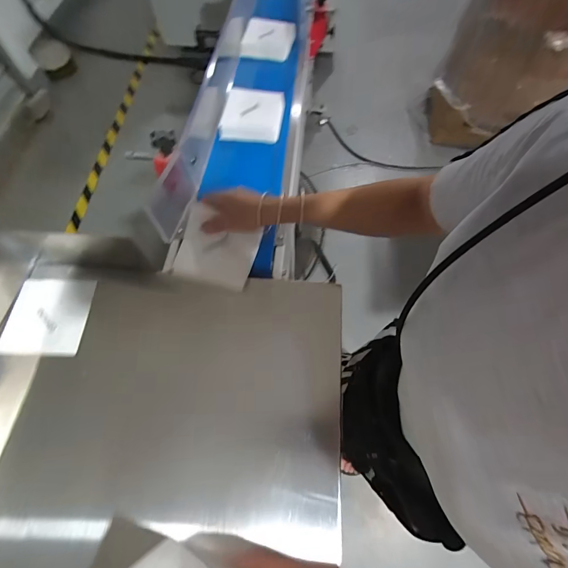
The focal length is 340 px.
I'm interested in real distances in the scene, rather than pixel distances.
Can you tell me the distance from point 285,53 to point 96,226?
1.344 meters

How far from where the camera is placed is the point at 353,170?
179.5 centimetres

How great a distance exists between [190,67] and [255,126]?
1.835 meters

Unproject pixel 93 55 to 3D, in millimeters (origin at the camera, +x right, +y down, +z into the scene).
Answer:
(-1191, -1437, 2072)

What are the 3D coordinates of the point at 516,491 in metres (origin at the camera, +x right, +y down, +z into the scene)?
(0.139, 0.122, 0.205)

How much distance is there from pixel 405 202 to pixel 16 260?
1.947ft

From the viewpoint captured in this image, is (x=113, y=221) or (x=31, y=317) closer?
(x=31, y=317)

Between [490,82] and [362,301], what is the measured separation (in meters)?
1.151

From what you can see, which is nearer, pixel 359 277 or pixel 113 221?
pixel 359 277

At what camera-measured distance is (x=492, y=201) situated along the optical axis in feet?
0.737

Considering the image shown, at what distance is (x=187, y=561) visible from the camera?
37.7 centimetres

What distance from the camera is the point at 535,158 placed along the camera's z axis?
0.680 ft

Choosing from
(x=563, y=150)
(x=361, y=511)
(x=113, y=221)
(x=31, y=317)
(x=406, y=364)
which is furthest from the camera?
(x=113, y=221)

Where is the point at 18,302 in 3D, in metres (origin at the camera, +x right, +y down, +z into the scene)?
(-0.406, 0.025, 0.536)

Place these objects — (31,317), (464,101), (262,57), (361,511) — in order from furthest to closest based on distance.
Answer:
(464,101), (361,511), (262,57), (31,317)

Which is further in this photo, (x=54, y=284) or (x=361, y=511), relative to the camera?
(x=361, y=511)

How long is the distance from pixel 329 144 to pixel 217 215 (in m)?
1.528

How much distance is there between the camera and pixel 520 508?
20.3cm

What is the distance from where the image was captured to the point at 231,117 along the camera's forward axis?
0.692 m

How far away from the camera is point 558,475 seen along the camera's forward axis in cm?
18.7

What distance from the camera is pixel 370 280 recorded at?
5.009 ft

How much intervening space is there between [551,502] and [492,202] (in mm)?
180

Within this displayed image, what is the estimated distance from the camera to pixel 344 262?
148.3cm
